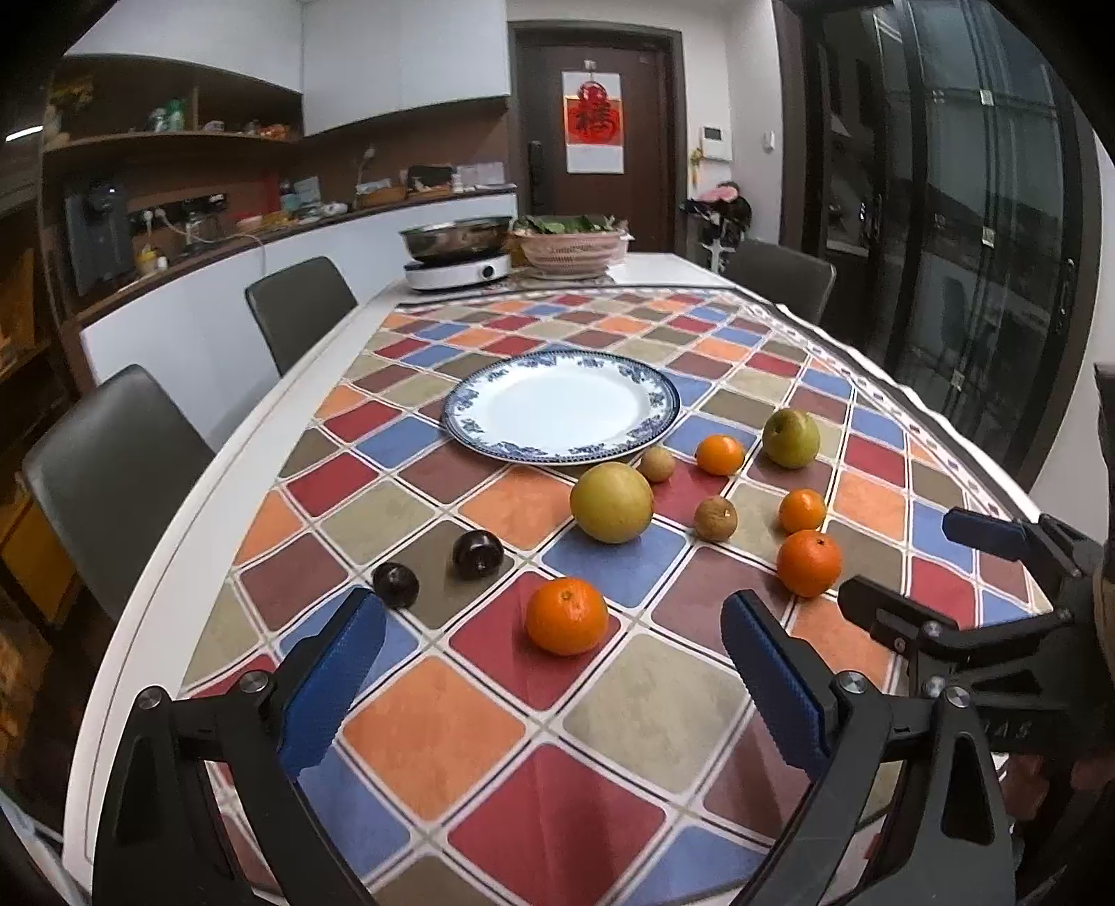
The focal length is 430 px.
Q1. Can I get the width of the orange at (566, 611)?
A1. 3.9 cm

Q2. Does the width of the big yellow fruit at (610, 501) exceed 3 cm? (Y/N)
A2. Y

Q3. Could you estimate how far the orange at (566, 611) is from the camera?
A3. 19.1 cm

Q4. Nearer to camera: the blue-rimmed white plate, or the big yellow fruit at (610, 501)?
A4. the big yellow fruit

